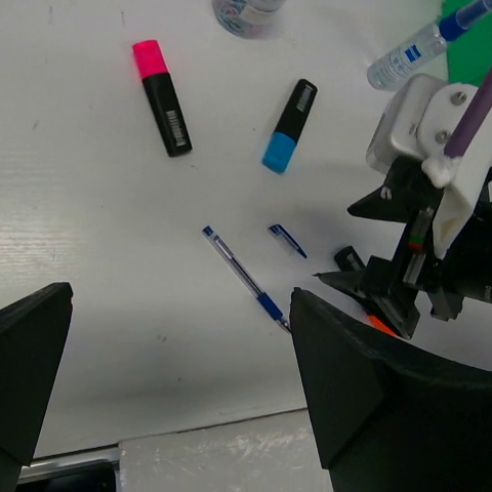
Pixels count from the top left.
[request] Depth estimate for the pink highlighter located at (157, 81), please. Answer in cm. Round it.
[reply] Around 36 centimetres.
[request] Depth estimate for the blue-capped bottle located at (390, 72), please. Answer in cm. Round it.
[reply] Around 43 centimetres.
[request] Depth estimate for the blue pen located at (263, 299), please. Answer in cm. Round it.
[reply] Around 39 centimetres.
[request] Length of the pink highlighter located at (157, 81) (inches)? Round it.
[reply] That's around 4 inches.
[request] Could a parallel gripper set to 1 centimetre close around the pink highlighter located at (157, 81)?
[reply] Nope.
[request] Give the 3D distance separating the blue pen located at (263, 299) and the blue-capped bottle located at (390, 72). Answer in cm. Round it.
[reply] I get 28 centimetres.
